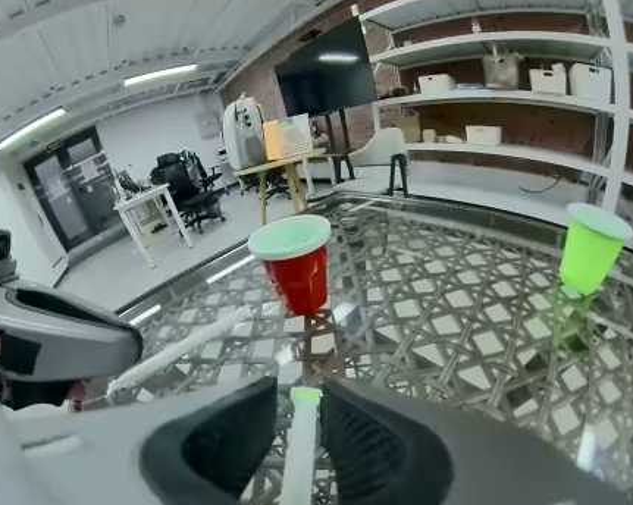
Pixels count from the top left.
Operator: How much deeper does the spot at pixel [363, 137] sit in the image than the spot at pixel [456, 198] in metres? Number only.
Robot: 1.10
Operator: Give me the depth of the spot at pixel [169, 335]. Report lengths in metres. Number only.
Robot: 0.24
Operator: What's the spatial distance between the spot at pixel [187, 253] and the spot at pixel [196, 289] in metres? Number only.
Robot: 2.33
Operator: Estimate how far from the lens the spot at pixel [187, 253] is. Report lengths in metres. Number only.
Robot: 2.28
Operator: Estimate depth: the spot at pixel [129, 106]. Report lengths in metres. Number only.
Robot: 3.32
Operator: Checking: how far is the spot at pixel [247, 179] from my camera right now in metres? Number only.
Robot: 4.64
